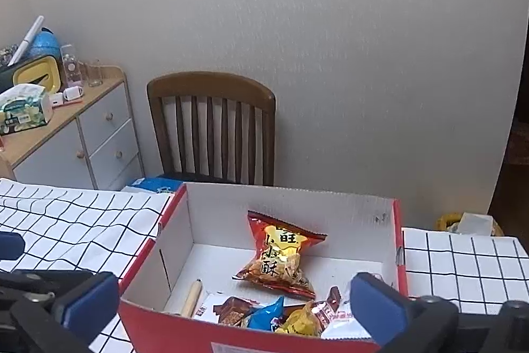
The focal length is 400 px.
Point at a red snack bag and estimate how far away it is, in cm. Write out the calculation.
Pixel: (276, 267)
Endpoints: (271, 288), (290, 224)
Size in pixels = sqrt((290 - 271)^2 + (288 - 224)^2) = 67 px
Actual size: about 8.3 cm
Distance from the camera = focal length * actual size / size in pixels = 400 * 8.3 / 67 = 49.6 cm
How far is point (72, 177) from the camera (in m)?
1.020
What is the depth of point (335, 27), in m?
1.038
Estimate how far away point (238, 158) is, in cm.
126.3
